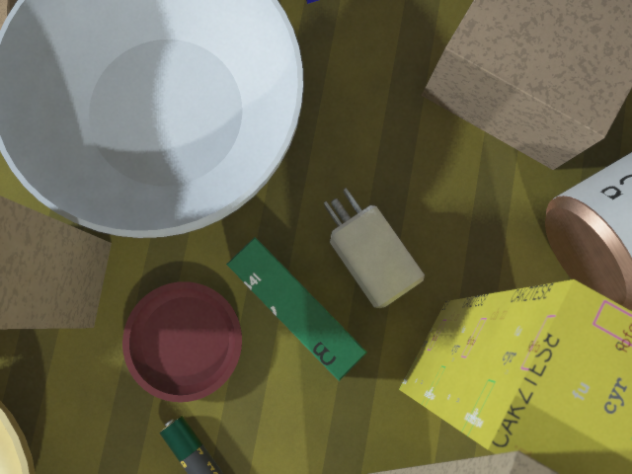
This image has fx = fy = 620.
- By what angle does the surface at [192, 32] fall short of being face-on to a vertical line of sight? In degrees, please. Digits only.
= 30
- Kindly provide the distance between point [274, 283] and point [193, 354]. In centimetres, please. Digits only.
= 6.4
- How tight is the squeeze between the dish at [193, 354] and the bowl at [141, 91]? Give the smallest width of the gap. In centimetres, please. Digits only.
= 2.9
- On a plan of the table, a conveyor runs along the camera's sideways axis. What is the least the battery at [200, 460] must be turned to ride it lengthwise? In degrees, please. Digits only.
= 53
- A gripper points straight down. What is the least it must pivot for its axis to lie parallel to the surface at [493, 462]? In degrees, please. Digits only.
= 0
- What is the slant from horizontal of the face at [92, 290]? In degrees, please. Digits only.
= 90
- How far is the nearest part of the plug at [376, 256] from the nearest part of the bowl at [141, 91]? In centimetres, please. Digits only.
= 3.1
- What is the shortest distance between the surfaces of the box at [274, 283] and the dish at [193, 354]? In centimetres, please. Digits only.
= 1.3
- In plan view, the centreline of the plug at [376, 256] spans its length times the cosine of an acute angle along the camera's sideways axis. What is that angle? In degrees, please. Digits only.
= 56
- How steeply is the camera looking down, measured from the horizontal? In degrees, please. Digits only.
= 82
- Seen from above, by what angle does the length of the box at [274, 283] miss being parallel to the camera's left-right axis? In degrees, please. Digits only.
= 46
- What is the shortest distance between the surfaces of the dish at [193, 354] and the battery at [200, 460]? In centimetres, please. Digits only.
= 0.7
